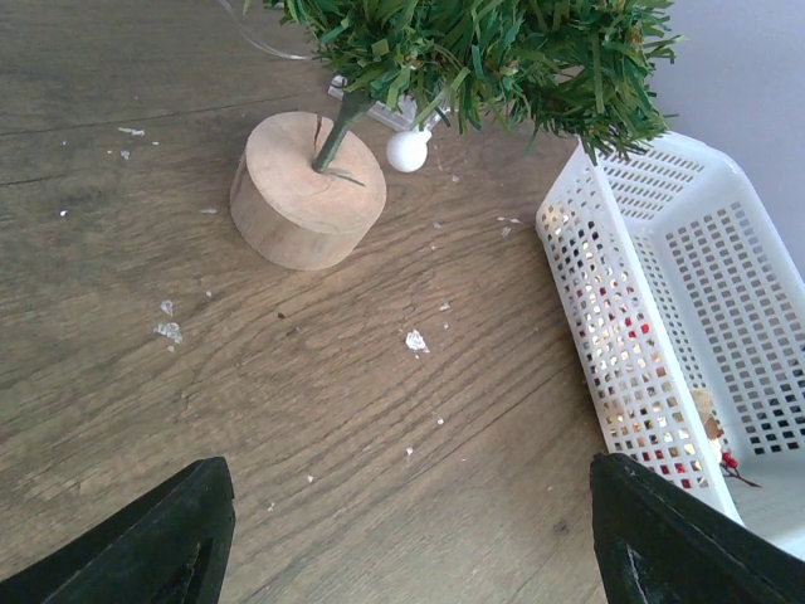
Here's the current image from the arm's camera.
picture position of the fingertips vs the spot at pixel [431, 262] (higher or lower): Lower.
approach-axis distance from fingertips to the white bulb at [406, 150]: 12.0 cm.
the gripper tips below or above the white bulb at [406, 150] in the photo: Below.
